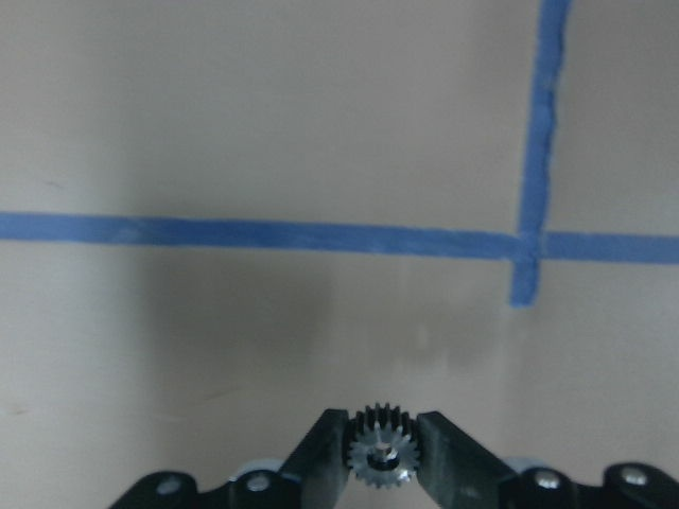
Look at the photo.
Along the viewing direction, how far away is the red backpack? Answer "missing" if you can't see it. missing
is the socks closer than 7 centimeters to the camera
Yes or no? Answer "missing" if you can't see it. missing
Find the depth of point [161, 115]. 16.3 centimeters.
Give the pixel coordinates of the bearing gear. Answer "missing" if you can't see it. [384, 463]
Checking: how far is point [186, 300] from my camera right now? 17.9 centimeters.
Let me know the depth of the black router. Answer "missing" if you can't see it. missing
